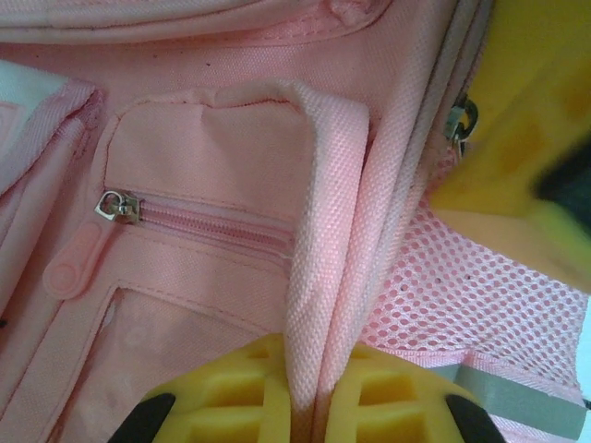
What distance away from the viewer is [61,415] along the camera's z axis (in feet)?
0.398

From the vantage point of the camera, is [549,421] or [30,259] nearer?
[549,421]

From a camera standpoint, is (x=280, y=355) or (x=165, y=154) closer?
(x=280, y=355)

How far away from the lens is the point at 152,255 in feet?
0.386

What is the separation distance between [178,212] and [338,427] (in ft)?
0.267

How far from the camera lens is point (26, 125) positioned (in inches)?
5.10

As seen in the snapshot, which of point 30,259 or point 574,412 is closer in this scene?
point 574,412

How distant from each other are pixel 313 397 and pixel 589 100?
62mm

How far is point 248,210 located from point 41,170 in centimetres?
8.3

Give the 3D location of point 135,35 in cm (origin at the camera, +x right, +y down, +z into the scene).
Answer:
(-5.3, -6.3, 12.0)

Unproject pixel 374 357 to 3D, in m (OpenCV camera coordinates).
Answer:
(0.017, 0.029, 0.078)

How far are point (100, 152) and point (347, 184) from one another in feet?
0.312

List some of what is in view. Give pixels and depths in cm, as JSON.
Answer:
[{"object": "pink fabric", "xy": [319, 305], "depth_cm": 6.9}, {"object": "zip pocket", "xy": [185, 226], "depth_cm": 11.5}]

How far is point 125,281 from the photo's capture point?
0.389 feet

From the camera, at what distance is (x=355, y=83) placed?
98mm

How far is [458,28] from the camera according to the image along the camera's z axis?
7.9cm

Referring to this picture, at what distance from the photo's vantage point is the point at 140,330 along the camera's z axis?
11.5 cm

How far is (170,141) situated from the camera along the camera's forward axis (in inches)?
4.59
